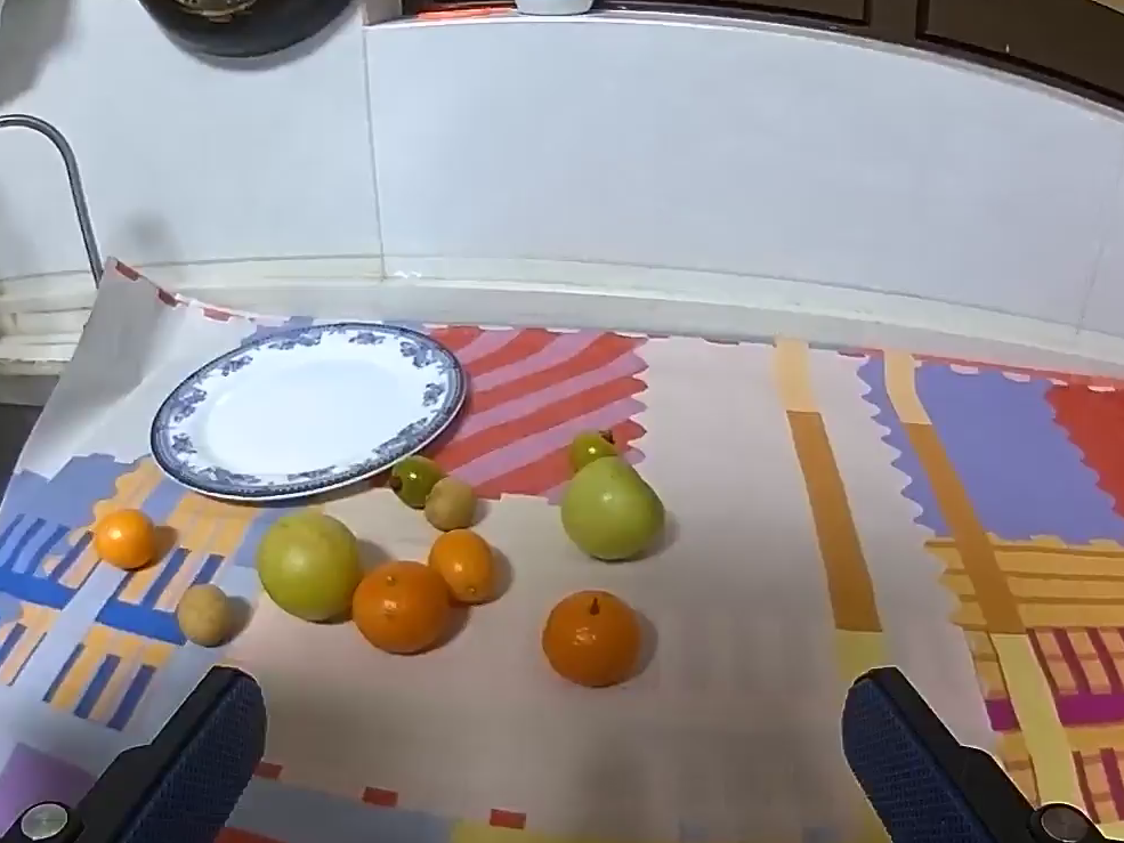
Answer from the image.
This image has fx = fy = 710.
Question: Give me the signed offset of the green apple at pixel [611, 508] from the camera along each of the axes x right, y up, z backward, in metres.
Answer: (0.026, -0.021, -0.327)

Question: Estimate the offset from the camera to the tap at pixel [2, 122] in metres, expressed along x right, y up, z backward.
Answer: (-0.404, 0.249, -0.349)

